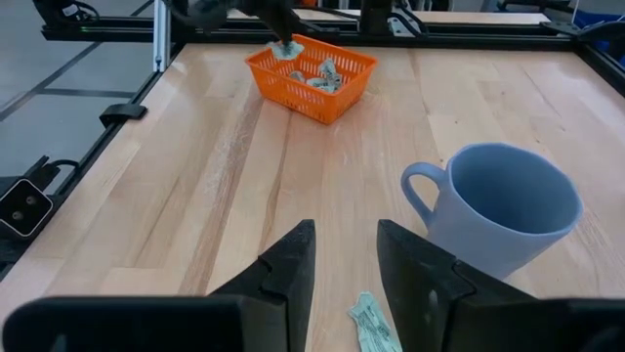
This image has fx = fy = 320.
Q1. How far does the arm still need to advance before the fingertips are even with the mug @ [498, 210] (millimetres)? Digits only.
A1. 146

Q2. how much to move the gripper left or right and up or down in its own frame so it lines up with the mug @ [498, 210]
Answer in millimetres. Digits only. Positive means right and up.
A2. 146, -64

